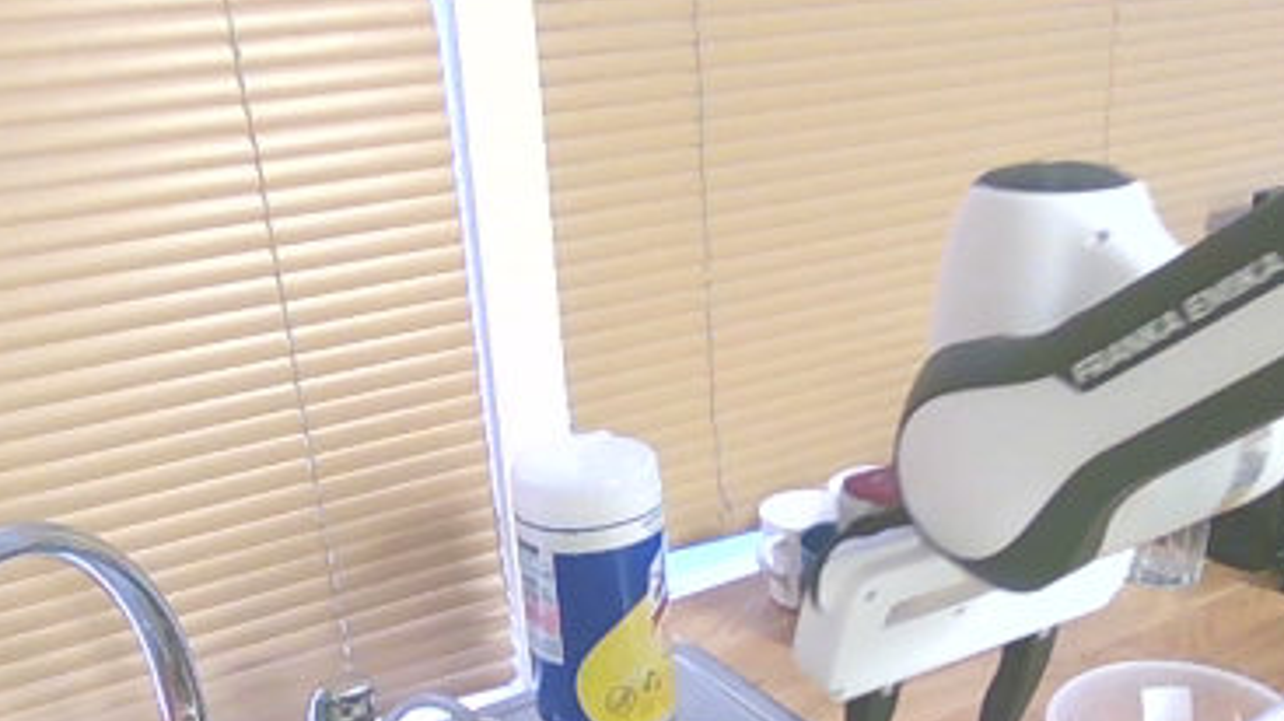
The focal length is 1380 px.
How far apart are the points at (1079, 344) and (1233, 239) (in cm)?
6.4
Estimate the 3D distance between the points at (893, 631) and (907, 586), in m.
0.027
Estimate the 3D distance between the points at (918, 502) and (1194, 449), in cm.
11.7
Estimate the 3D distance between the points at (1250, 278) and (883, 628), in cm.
29.3
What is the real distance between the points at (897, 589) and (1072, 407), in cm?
20.2
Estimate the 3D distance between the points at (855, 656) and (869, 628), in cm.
1.6
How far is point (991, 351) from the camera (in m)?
0.516
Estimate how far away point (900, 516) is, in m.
0.666
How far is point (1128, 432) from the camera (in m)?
0.470
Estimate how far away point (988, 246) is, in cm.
60.1
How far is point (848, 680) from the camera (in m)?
0.687
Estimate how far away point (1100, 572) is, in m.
0.747
